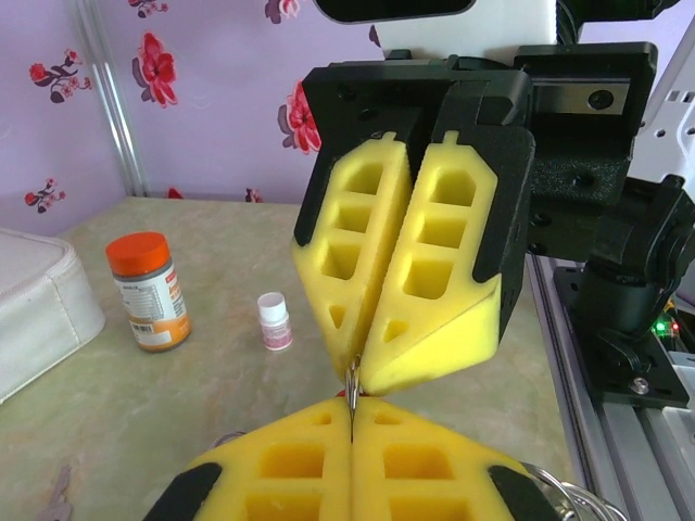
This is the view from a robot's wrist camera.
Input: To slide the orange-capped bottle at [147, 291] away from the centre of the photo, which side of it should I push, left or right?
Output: right
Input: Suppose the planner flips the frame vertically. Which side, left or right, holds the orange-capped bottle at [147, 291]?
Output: left
